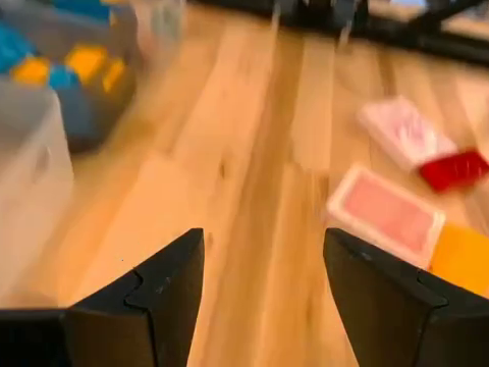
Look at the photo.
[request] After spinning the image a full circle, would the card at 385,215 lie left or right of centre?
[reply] right
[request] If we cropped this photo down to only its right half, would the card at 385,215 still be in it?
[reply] yes
